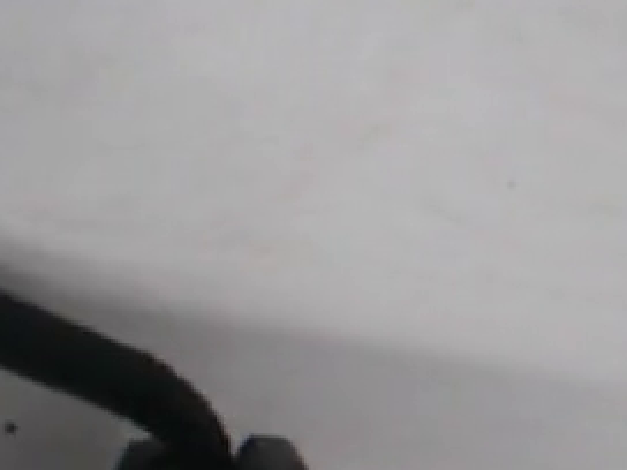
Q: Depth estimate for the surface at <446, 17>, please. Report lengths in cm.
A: 14.0 cm
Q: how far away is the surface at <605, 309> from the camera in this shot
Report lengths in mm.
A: 167 mm
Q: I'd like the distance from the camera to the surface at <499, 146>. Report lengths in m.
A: 0.150 m
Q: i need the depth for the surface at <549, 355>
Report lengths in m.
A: 0.165 m
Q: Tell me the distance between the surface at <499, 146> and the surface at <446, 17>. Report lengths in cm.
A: 1.9 cm
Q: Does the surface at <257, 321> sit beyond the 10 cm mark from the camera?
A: yes
